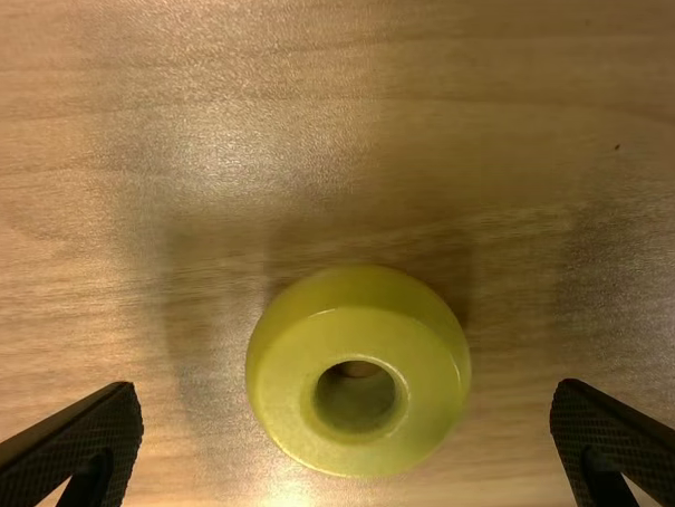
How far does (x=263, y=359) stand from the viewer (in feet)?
0.281

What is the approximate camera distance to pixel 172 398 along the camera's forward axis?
113 millimetres

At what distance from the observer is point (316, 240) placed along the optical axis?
0.319ft

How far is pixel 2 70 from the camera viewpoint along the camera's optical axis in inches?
3.40

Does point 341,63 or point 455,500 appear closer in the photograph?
point 341,63

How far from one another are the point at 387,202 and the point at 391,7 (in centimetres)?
3.7

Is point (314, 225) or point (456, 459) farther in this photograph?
point (456, 459)

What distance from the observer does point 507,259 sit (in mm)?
97

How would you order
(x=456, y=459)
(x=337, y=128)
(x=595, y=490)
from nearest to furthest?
(x=595, y=490) < (x=337, y=128) < (x=456, y=459)

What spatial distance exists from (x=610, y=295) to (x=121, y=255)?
11.3 centimetres

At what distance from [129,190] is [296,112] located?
0.040m

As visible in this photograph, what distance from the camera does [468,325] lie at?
4.07 inches

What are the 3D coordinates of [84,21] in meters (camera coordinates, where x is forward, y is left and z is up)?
(0.083, 0.048, 0.044)

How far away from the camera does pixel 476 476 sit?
4.71 inches

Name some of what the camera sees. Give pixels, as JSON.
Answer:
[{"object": "yellow ring", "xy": [278, 373]}]

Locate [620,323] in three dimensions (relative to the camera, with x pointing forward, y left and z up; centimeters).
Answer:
(10.2, -6.8, -1.7)

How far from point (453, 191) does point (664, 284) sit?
2.16 inches

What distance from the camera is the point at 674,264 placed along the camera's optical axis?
97 millimetres
